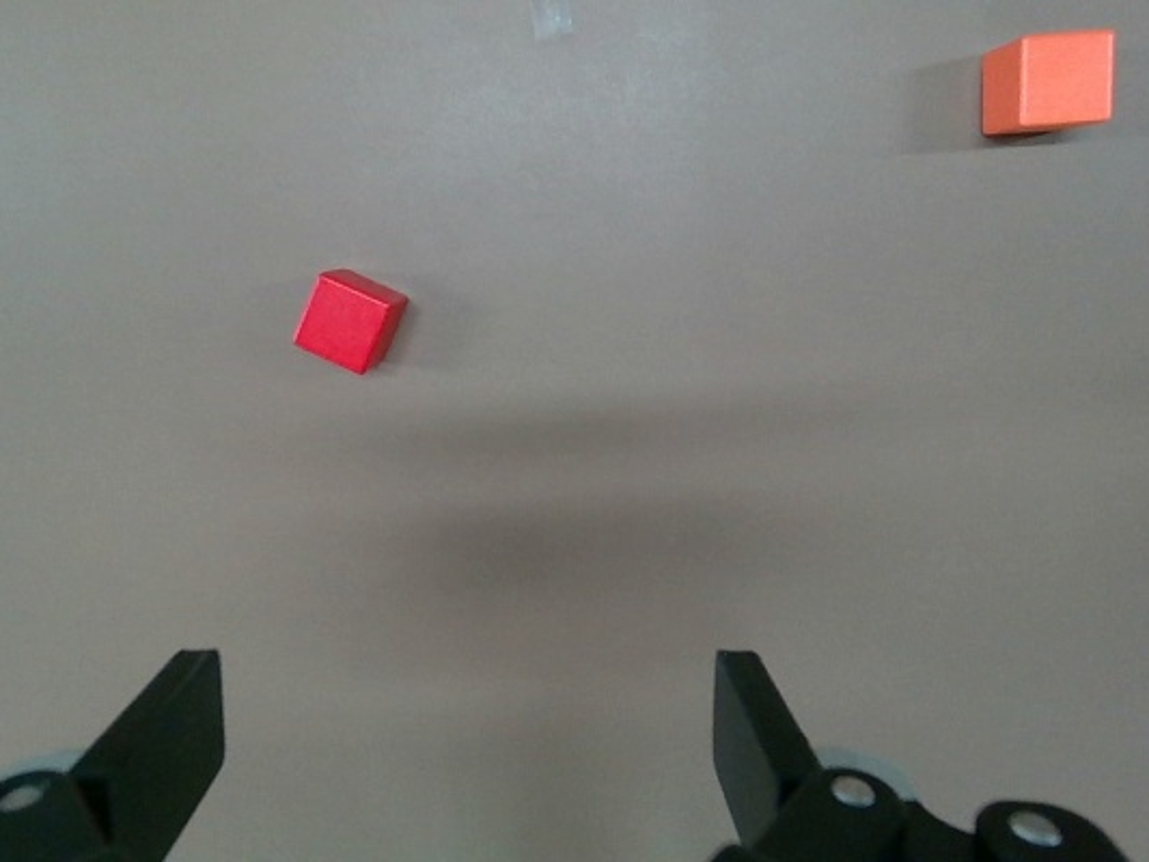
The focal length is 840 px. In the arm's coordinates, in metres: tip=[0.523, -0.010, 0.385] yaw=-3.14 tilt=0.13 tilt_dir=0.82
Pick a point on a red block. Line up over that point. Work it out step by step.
Red block: at (352, 317)
Going straight down, the gripper lands at: (560, 341)
Gap right in the image ≈ -0.123 m
Gap up in the image ≈ 0.023 m
Image right, in the arm's axes = (cos(yaw), sin(yaw)) = (cos(-3.14), sin(-3.14)) = (-1.000, -0.002)
Image up, in the arm's axes = (-sin(yaw), cos(yaw)) = (0.002, -1.000)
Move = gap right × image right + gap up × image up = -0.123 × (-1.000, -0.002) + 0.023 × (0.002, -1.000) = (0.123, -0.023) m
New position = tip + move = (0.523, -0.010) + (0.123, -0.023) = (0.646, -0.033) m
Length of the move = √(0.123² + (-0.023)²) = 0.125 m
Lined up before moving (within 0.02 m)? 0.125 ≥ 0.02, so no
